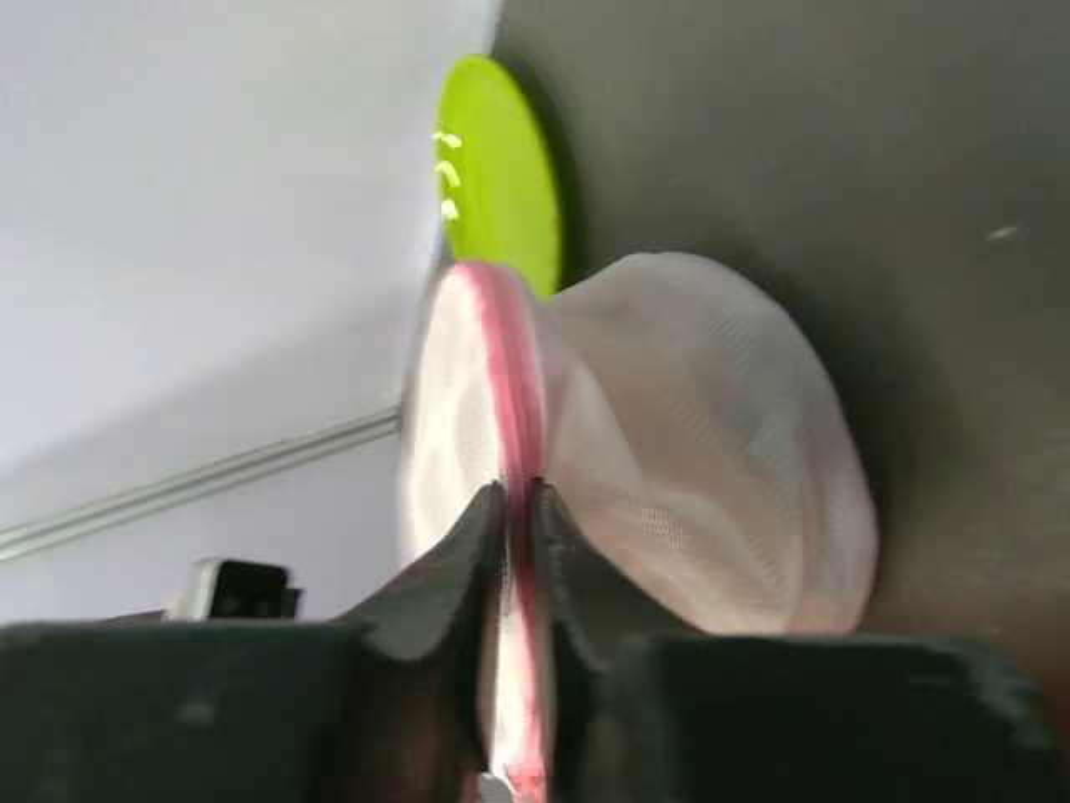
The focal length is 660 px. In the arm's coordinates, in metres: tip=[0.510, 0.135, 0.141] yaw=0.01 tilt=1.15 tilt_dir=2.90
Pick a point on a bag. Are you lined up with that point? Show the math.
Bag: pixel (659, 392)
Where the gripper would land, going straight down: (591, 472)
Offset right in the picture ~ -0.017 m (measured parallel to the ground, though from here the point appears right of the landing spot)
Offset up in the picture ~ 0.004 m
Picture right, in the arm's axes = (cos(yaw), sin(yaw)) = (cos(0.01), sin(0.01)) = (1.000, 0.010)
Picture up, in the arm's axes = (-sin(yaw), cos(yaw)) = (-0.010, 1.000)
Move = offset right * picture right + offset up * picture up = -0.017 * (1.000, 0.010) + 0.004 * (-0.010, 1.000) = (-0.017, 0.004) m
Goal = tip + move = (0.510, 0.135) + (-0.017, 0.004) = (0.493, 0.139) m
Distance to move = sqrt((-0.017)**2 + 0.004**2) = 0.017 m
Lined up (within 0.02 m)? 0.017 < 0.02, so yes
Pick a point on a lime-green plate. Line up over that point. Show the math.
Lime-green plate: pixel (495, 171)
Where the gripper would land, going straight down: (591, 472)
Offset right in the picture ~ -0.242 m
Offset up in the picture ~ -0.007 m (measured parallel to the ground, though from here the point appears above the landing spot)
Picture right, in the arm's axes = (cos(yaw), sin(yaw)) = (cos(0.01), sin(0.01)) = (1.000, 0.010)
Picture up, in the arm's axes = (-sin(yaw), cos(yaw)) = (-0.010, 1.000)
Move = offset right * picture right + offset up * picture up = -0.242 * (1.000, 0.010) + (-0.007) * (-0.010, 1.000) = (-0.242, -0.009) m
Goal = tip + move = (0.510, 0.135) + (-0.242, -0.009) = (0.268, 0.126) m
Distance to move = sqrt((-0.242)**2 + (-0.009)**2) = 0.242 m
Lined up before moving (within 0.02 m)? 0.242 >= 0.02, so no
